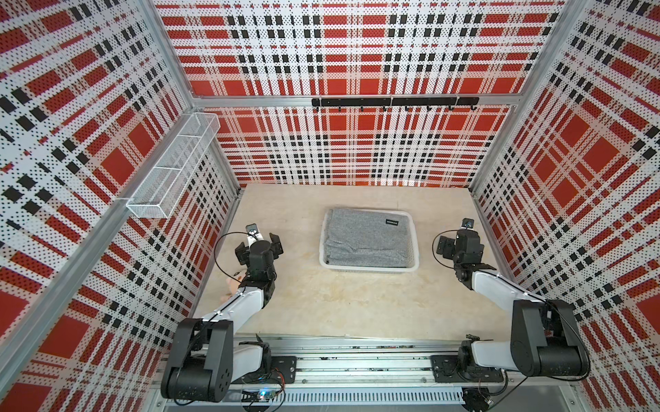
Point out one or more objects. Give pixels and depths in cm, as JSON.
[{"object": "black hook rail", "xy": [339, 103], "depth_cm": 90.6}, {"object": "white wire mesh shelf", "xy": [158, 195], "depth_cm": 70.1}]
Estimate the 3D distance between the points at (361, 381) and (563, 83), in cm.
108.8
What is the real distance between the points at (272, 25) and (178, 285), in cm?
88.6
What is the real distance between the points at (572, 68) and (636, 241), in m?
0.516
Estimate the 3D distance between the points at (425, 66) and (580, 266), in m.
0.771
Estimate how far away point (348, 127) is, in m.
1.030
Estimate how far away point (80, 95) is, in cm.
54.3
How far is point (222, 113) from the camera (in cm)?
96.6
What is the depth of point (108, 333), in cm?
59.8
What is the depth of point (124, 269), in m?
0.646
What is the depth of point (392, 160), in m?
1.183
